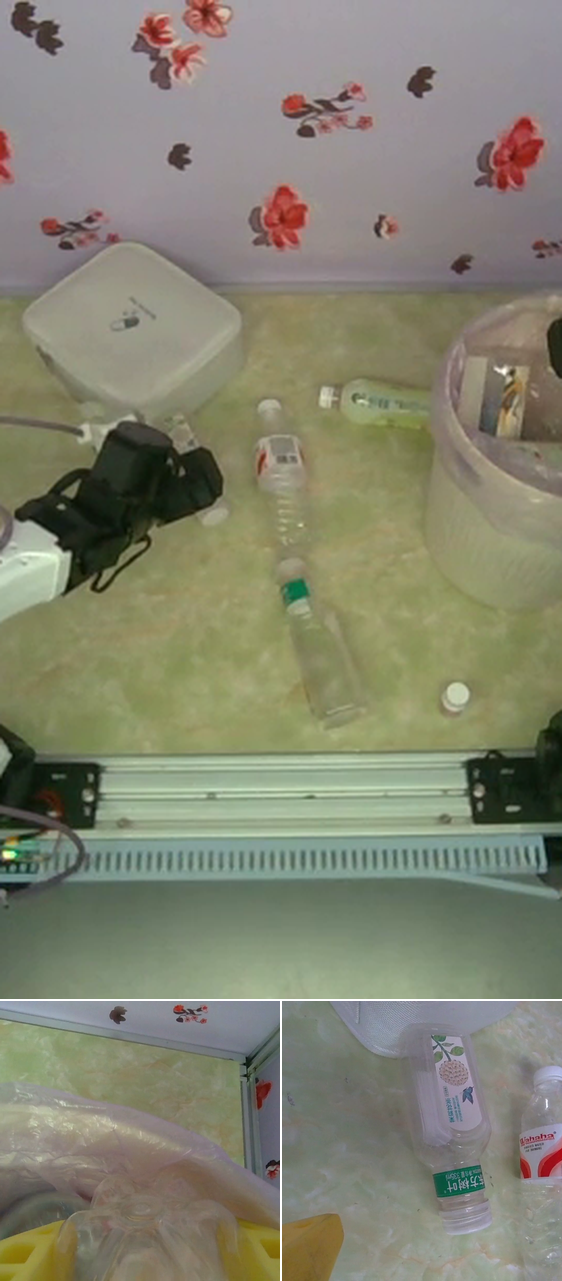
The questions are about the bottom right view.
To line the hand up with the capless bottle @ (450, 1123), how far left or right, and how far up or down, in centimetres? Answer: Left: 0.5 centimeters and up: 0.3 centimeters.
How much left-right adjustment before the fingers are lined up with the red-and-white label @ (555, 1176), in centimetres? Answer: Right: 8.5 centimeters.
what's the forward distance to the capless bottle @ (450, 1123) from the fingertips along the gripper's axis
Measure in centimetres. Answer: About 8.1 centimeters.
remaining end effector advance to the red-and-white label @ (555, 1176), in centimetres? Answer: About 8.9 centimeters.
